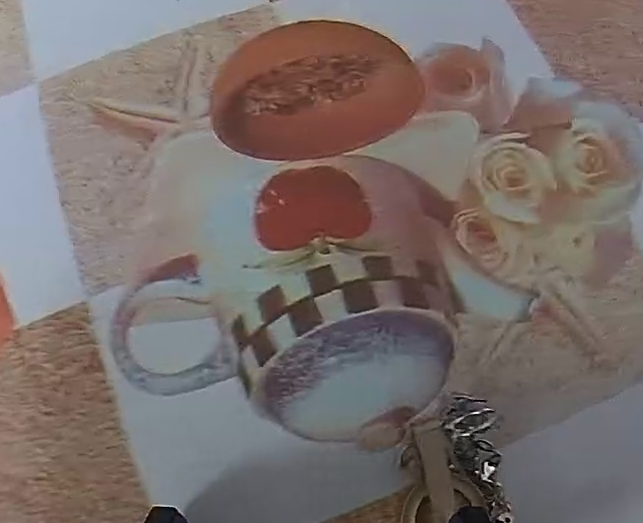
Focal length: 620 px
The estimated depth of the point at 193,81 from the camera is 5.9 inches.
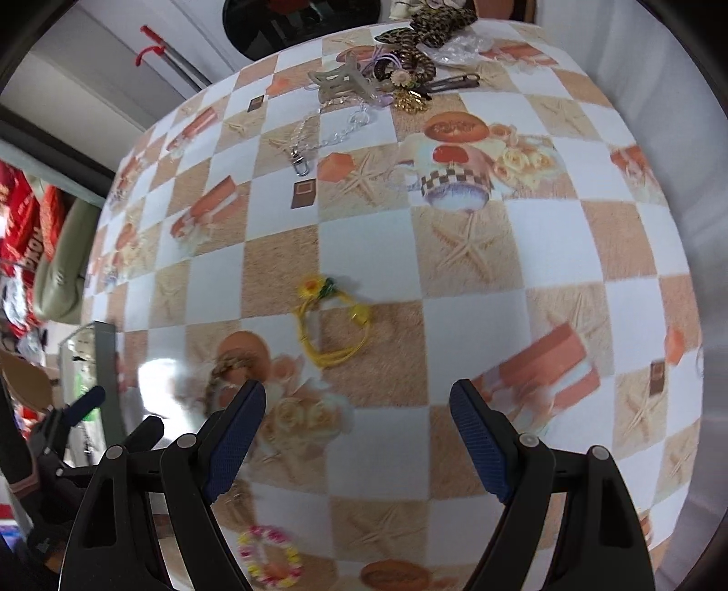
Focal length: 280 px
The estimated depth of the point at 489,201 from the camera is 6.5 inches.
